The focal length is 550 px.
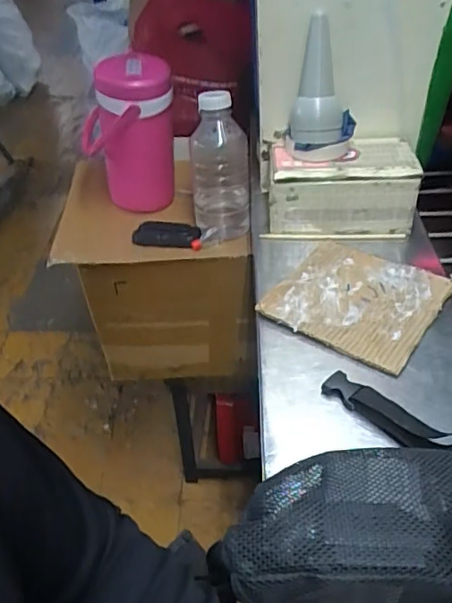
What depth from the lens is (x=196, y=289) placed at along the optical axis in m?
0.931

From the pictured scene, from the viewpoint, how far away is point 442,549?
0.340m

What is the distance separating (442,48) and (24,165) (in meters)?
2.266

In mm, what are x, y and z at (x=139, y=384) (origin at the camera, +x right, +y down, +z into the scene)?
(-260, 251, 1652)

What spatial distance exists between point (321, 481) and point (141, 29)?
36.67 inches

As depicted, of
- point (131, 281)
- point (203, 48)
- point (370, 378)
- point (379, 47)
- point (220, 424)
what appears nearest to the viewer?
point (370, 378)

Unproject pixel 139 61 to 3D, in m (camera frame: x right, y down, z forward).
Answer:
(-0.135, -0.374, 0.888)

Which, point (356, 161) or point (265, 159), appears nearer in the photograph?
point (356, 161)

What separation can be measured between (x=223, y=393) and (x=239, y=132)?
0.540 meters

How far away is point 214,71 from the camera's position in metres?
1.091

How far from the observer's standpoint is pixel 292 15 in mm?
677

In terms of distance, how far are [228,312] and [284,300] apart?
0.331m

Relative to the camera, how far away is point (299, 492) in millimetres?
391

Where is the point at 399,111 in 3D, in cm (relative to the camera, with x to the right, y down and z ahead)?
(24.6, -26.8, 78.6)

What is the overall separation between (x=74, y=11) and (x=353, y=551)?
270.6cm

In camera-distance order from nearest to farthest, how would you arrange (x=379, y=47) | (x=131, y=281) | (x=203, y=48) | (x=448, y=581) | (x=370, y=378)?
(x=448, y=581) < (x=370, y=378) < (x=379, y=47) < (x=131, y=281) < (x=203, y=48)

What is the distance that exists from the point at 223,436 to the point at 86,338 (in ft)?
2.384

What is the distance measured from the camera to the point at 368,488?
385mm

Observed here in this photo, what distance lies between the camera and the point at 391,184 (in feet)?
2.320

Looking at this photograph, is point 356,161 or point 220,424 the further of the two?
point 220,424

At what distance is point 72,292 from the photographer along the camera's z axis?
2293 millimetres

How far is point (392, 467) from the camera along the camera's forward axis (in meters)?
0.402

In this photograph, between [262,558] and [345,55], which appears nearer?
[262,558]
